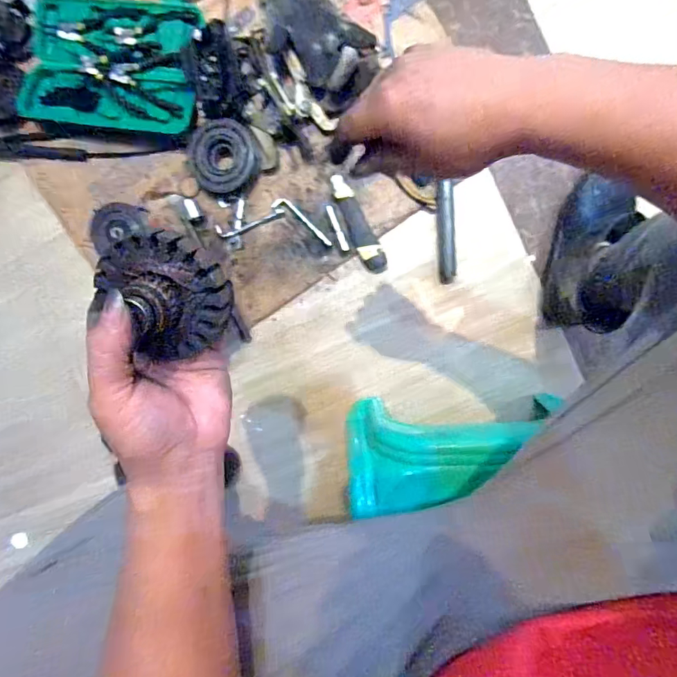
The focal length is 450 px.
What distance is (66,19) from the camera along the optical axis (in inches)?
30.40

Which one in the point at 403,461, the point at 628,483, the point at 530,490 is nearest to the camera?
the point at 628,483

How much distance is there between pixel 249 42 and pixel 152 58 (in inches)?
6.34

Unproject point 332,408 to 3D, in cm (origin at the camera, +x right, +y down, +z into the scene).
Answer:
(-1.0, 12.3, 78.7)

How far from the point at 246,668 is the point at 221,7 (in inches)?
35.00

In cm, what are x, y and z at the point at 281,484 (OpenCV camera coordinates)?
(-9.9, 25.4, 77.7)

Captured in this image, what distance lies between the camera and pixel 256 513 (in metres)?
0.770

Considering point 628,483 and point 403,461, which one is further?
point 403,461

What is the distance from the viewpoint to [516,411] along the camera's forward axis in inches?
27.70

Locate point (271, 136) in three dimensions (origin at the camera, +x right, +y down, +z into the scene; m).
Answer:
(-0.108, -0.321, 0.731)

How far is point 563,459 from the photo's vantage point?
368 mm

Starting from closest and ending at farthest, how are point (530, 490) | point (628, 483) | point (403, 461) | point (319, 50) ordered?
point (628, 483)
point (530, 490)
point (403, 461)
point (319, 50)

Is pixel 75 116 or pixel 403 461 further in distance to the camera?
pixel 75 116

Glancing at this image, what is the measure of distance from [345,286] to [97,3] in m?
0.631

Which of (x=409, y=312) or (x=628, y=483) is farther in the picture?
(x=409, y=312)

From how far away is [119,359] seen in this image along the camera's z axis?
0.786 feet

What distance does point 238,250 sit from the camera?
757mm

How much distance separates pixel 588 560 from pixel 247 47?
0.813 m

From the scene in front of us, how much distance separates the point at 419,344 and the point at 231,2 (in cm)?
63.2

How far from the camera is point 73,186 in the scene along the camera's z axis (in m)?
0.796

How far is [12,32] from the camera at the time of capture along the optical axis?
2.583 ft

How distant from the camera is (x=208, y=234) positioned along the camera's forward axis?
2.562 ft

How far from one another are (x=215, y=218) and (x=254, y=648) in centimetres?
62.8
